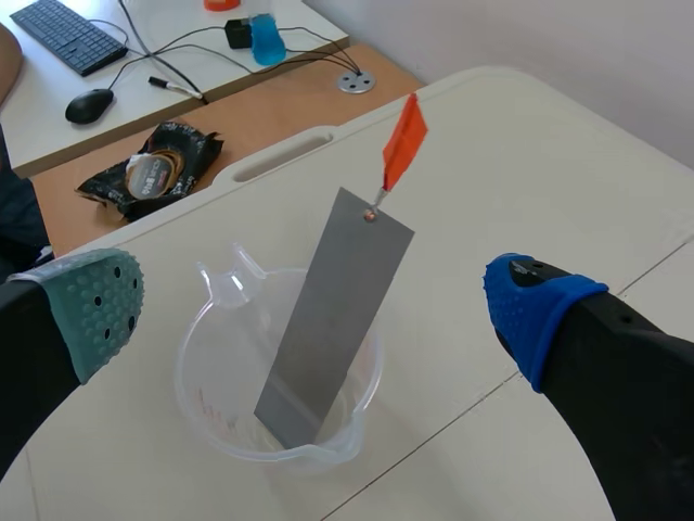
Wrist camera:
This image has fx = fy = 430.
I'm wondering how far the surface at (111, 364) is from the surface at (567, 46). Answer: About 60.8 centimeters
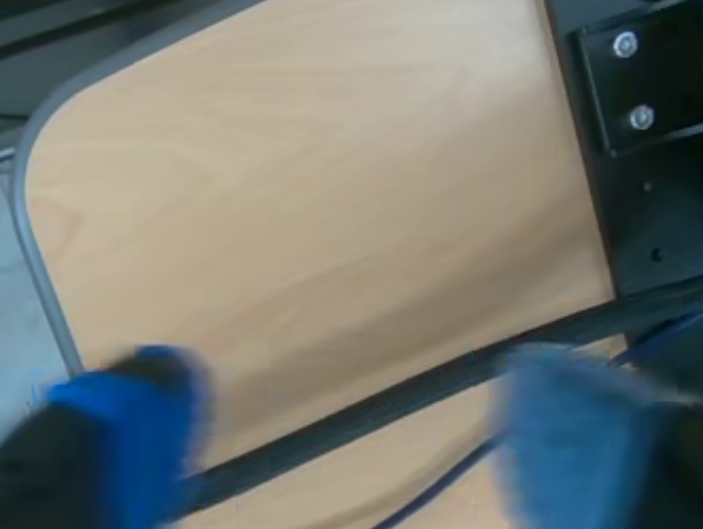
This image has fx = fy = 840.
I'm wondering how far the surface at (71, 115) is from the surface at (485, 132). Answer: About 17.6 centimeters
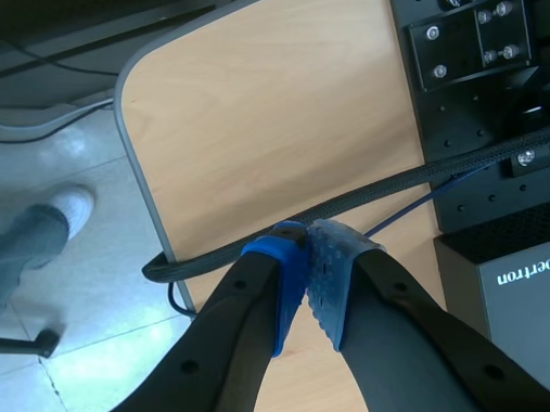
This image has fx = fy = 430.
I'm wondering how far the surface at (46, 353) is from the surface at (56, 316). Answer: About 10.3 centimeters
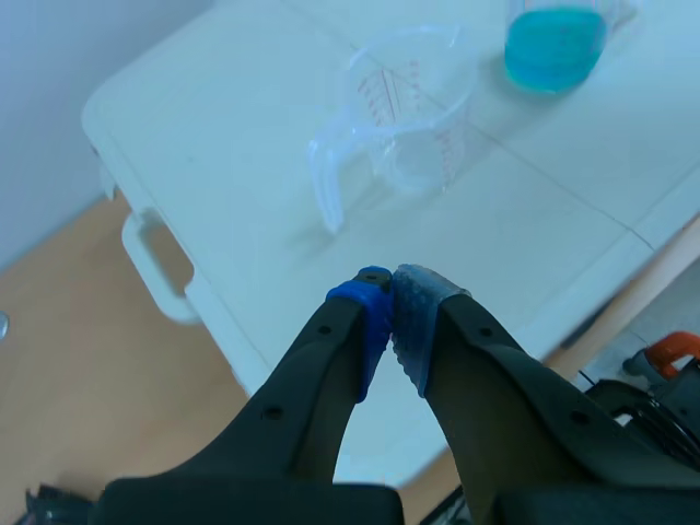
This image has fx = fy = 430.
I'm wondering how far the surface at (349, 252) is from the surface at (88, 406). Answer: About 47.2 centimeters
